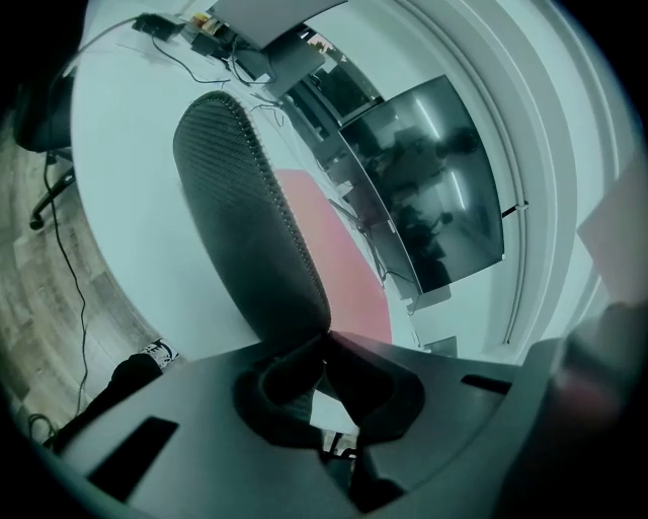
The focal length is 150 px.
measured depth of pixel x=369, y=148: 35.1 cm.
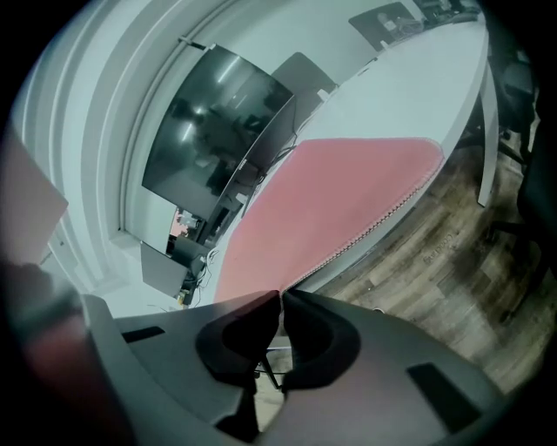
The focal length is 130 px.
measured depth of pixel x=299, y=109: 46.1 cm.
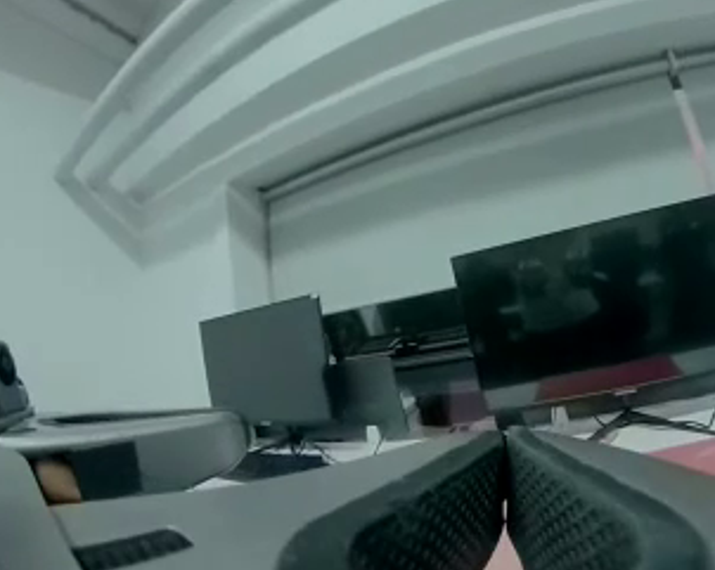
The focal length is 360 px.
measured depth of pixel x=406, y=48: 111.2 cm.
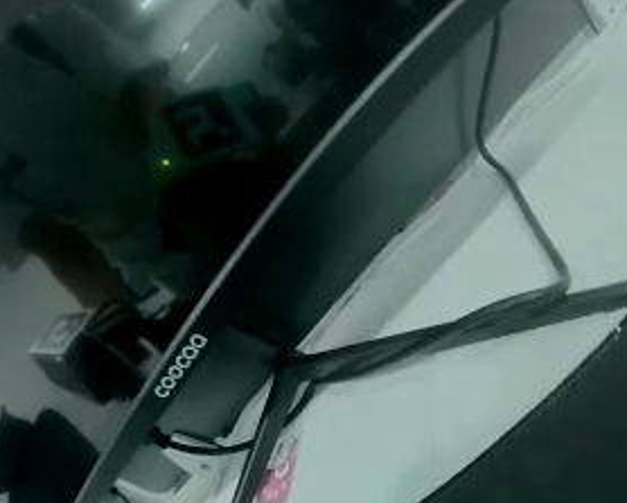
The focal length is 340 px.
measured depth of pixel x=497, y=170: 26.3 cm.
